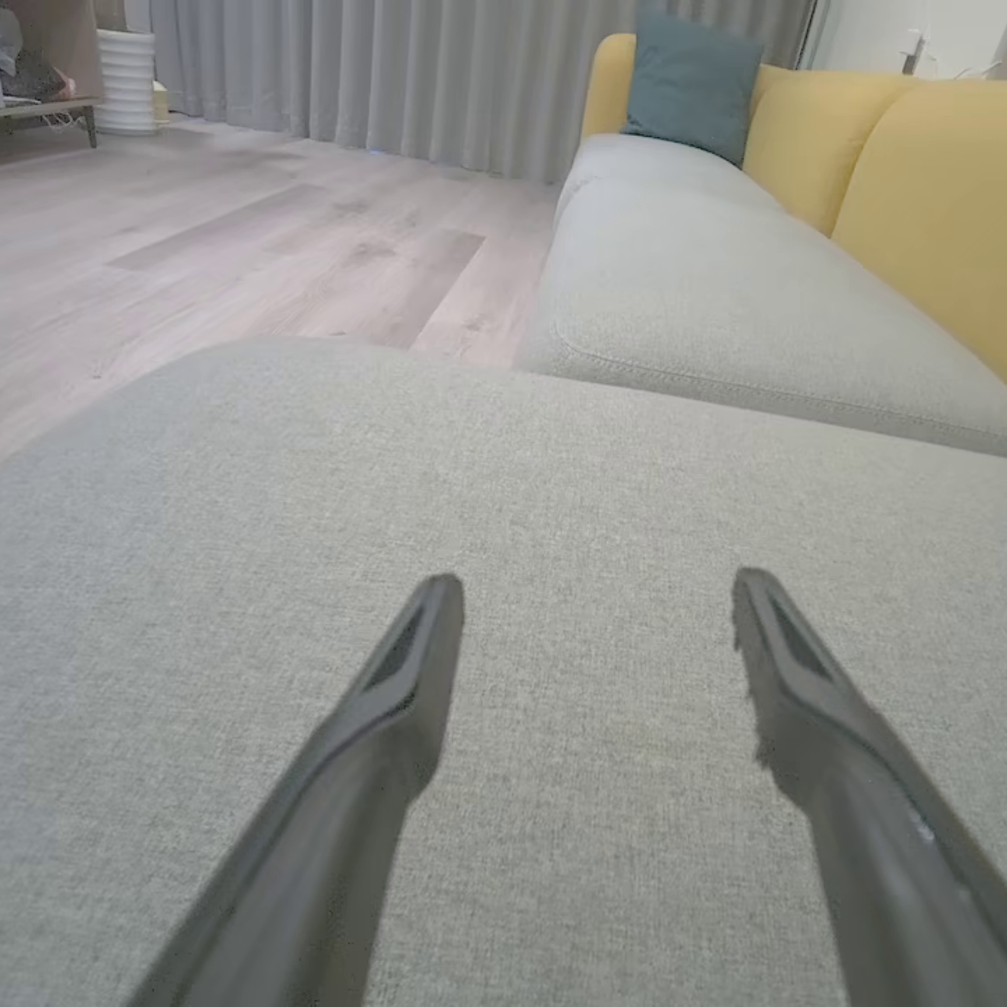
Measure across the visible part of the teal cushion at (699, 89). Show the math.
Physical size ~ 43.6 cm
Edge pixels: (632, 76), (750, 99)
Size in pixels = sqrt((750 - 632)**2 + (99 - 76)**2) = 120 px
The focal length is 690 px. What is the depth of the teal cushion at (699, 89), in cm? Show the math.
Distance from the camera = focal length * physical size / size in pixels = 690 * 43.6 / 120 = 250.7 cm
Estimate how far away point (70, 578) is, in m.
0.250
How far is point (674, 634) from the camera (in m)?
0.268
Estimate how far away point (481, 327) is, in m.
1.586
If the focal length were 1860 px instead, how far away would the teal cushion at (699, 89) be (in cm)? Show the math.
Distance from the camera = focal length * physical size / size in pixels = 1860 * 43.6 / 120 = 675.8 cm
